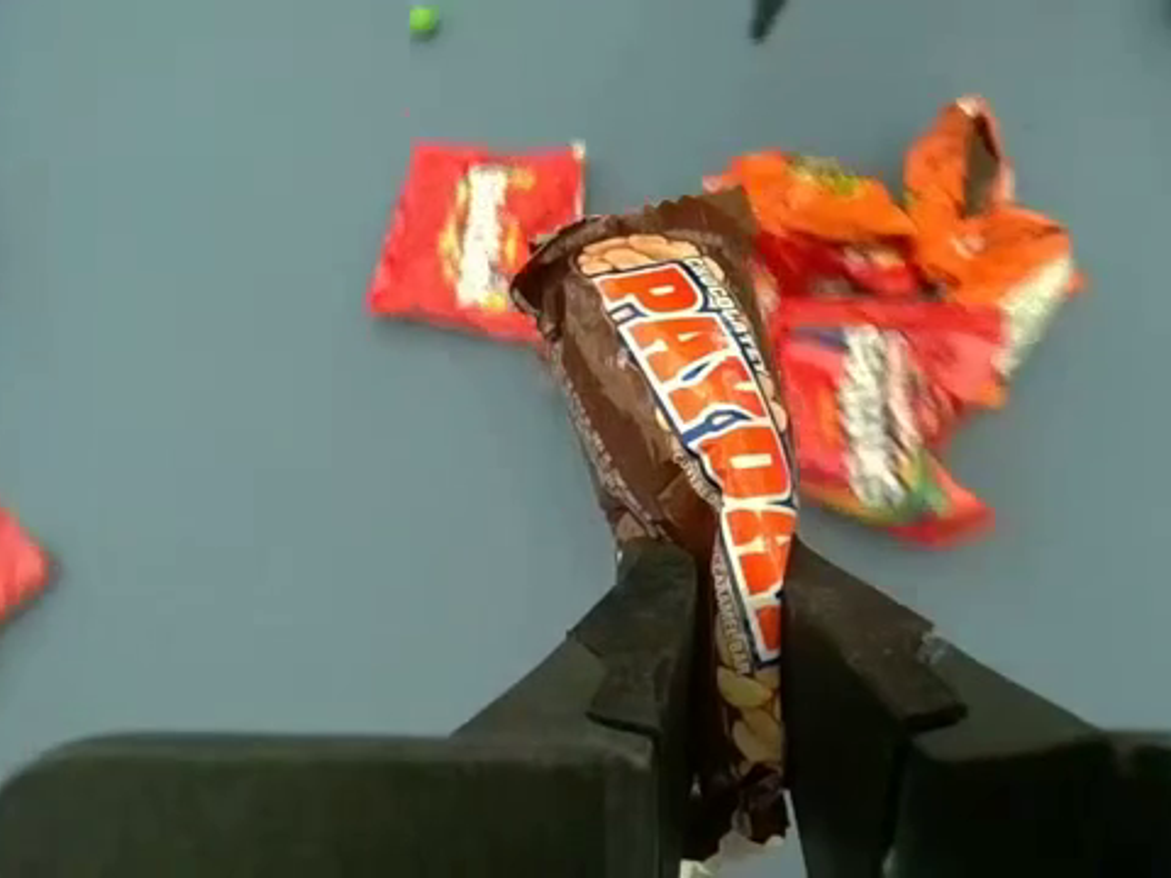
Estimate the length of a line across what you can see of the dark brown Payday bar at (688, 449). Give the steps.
True size ≈ 7.8 cm
Opposite edges: (620, 214), (782, 769)
Size in the image = √((782 - 620)² + (769 - 214)²) = 578 px
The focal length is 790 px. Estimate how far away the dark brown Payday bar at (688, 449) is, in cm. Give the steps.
Distance from the camera = focal length × true size / size in the image = 790 × 7.8 / 578 = 10.7 cm
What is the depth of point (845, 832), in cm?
7.1
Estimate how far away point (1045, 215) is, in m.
0.31
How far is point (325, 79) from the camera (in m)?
0.33
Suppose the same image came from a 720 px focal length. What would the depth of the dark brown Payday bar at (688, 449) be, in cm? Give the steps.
Distance from the camera = focal length × true size / size in the image = 720 × 7.8 / 578 = 9.7 cm
